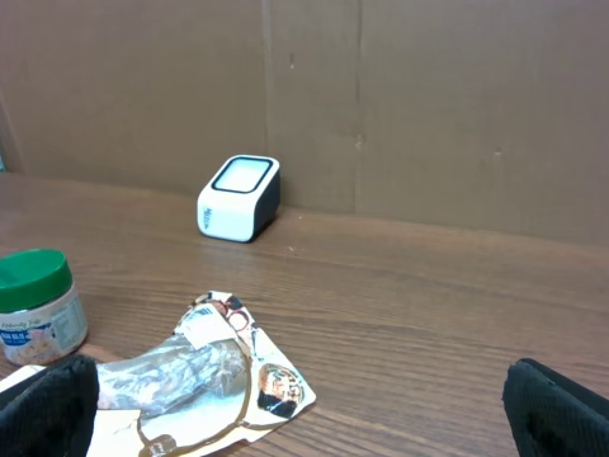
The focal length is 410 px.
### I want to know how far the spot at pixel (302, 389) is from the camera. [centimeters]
roughly 32 centimetres

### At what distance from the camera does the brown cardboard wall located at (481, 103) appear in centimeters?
roughly 53 centimetres

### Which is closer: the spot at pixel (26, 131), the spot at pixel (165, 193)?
the spot at pixel (165, 193)

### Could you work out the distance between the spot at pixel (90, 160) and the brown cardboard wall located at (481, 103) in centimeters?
roughly 75 centimetres

